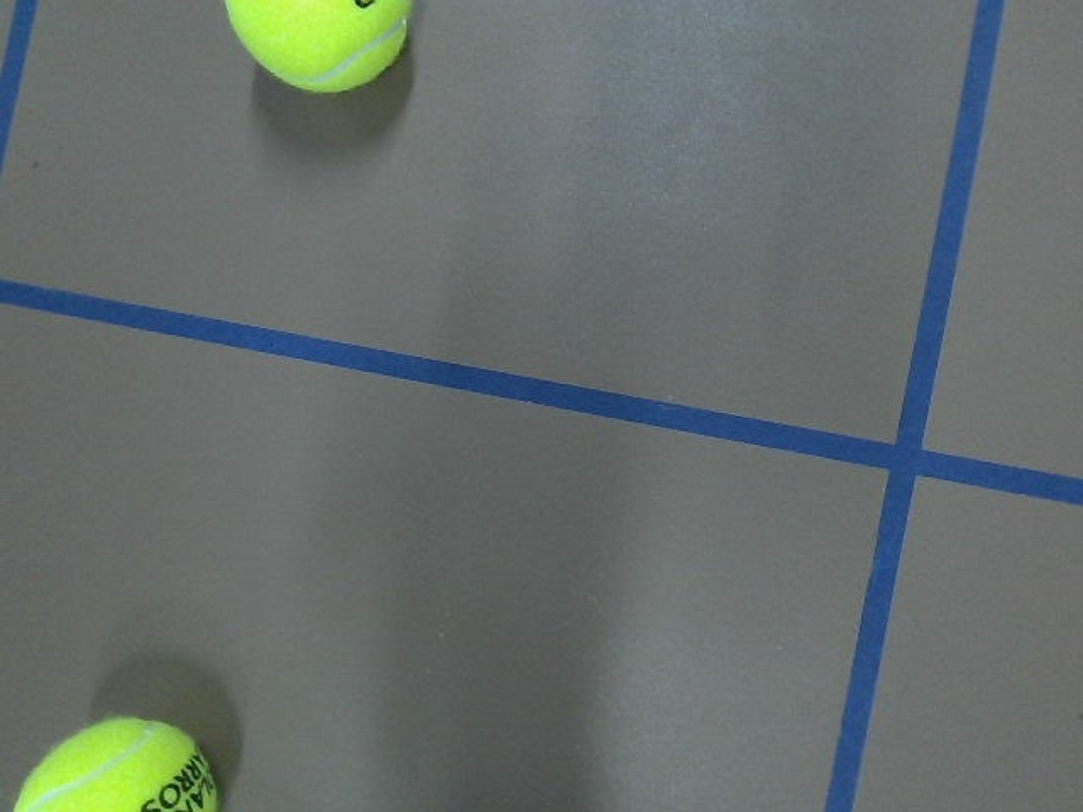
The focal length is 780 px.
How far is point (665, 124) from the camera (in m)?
0.320
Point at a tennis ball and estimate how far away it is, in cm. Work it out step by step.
Pixel: (325, 46)
Opposite edges: (246, 46), (401, 46)
Size in pixels = 401 - 246 = 155 px
True size ≈ 5.7 cm
Depth = focal length × true size / size in pixels = 780 × 5.7 / 155 = 28.7 cm
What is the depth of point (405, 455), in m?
0.326
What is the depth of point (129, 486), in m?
0.336
